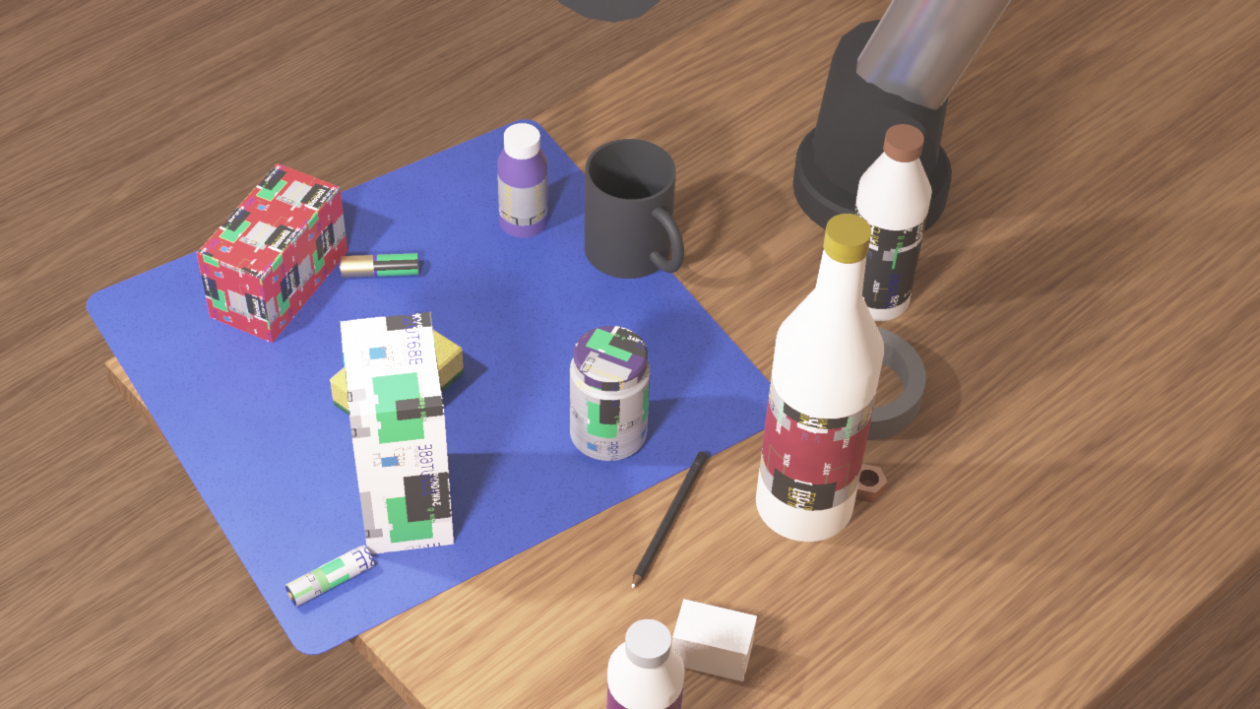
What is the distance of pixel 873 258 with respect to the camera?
1.56 meters

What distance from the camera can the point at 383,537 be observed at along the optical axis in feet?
4.68

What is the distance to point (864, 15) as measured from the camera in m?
1.88

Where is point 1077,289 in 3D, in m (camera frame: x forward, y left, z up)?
(1.642, -0.385, 0.056)

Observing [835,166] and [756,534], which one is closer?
[756,534]

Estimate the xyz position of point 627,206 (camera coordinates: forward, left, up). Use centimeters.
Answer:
(156.7, 0.2, 12.2)

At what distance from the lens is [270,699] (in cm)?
216.6

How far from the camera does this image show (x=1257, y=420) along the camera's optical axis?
5.090 ft

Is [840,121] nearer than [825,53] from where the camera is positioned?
Yes

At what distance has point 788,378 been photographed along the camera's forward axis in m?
1.34

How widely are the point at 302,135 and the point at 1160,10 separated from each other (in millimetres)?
1335

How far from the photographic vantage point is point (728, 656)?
4.457ft

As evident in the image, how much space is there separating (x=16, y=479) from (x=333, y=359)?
957 millimetres

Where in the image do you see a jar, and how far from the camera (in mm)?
[609, 393], 1440 mm

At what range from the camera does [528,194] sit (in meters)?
1.62

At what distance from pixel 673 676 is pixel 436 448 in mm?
239

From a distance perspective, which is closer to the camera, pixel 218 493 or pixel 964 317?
pixel 218 493

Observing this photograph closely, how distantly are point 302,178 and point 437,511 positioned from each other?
34.2 centimetres

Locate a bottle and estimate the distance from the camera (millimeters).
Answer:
[894,221], 1521 millimeters
